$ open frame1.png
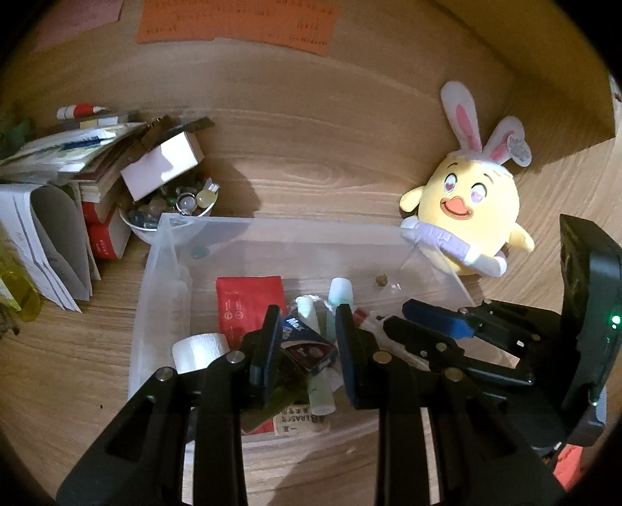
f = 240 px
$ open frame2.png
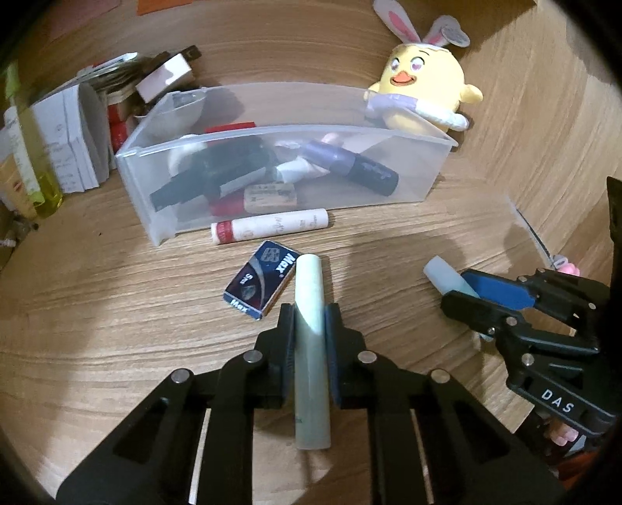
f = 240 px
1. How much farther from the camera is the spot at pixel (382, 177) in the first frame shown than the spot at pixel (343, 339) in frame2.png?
0.245 m
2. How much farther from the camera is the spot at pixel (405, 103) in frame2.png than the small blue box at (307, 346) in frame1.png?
0.110 m
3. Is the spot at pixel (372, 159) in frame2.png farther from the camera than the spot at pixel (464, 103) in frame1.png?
no
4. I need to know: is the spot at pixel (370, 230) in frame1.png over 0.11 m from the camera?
yes
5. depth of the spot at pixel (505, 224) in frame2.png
around 0.231 m
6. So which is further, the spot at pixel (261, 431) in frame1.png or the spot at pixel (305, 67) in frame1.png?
the spot at pixel (305, 67) in frame1.png
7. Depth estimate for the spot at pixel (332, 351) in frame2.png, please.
around 0.085 m
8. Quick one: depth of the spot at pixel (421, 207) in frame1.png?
around 0.326 m
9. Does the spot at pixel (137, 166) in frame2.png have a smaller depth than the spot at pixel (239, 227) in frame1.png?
yes
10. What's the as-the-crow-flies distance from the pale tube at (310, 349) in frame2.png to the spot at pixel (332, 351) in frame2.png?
around 0.025 m
